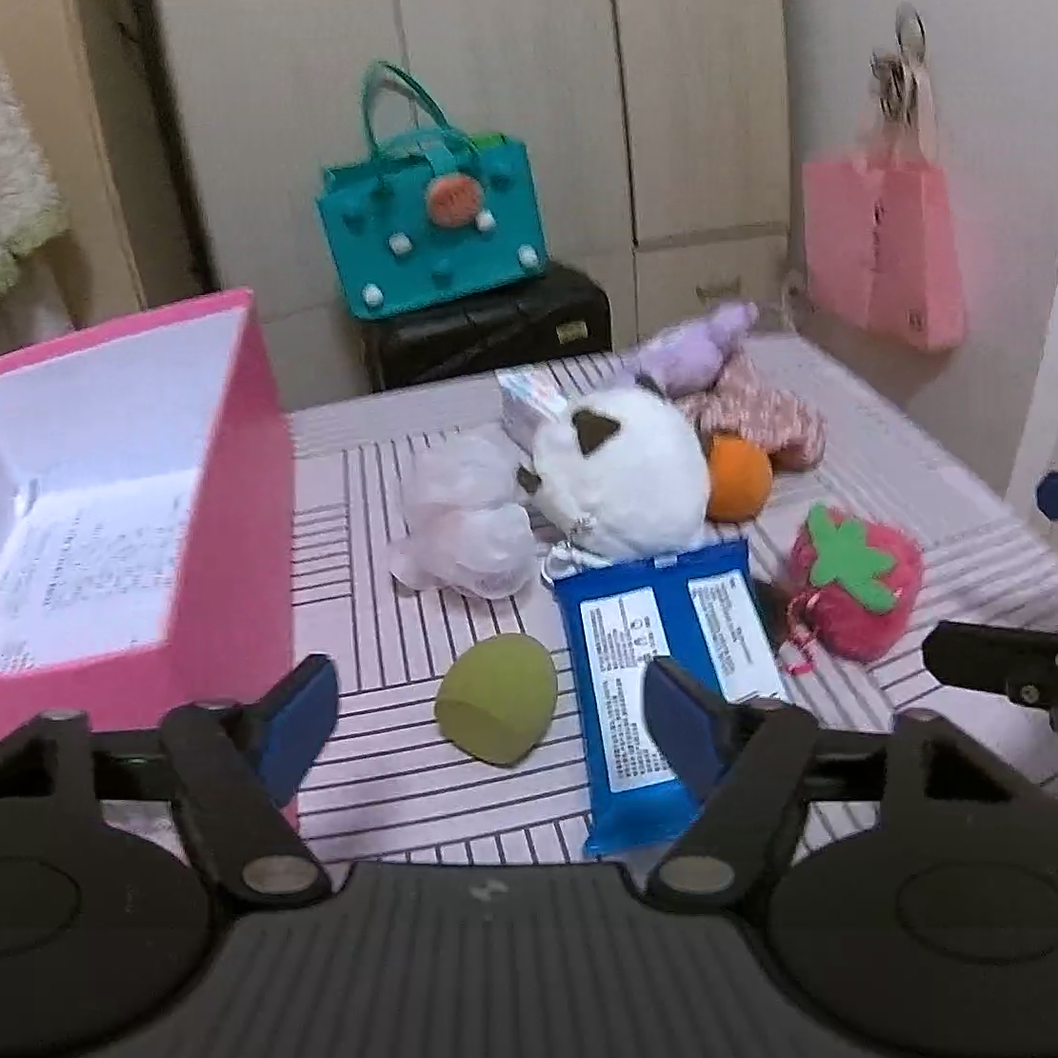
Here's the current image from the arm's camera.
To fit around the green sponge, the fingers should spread 1.5 in.
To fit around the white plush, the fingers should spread 3.1 in.
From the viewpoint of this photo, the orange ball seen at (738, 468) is 12.7 in away.
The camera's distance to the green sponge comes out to 9.1 in.
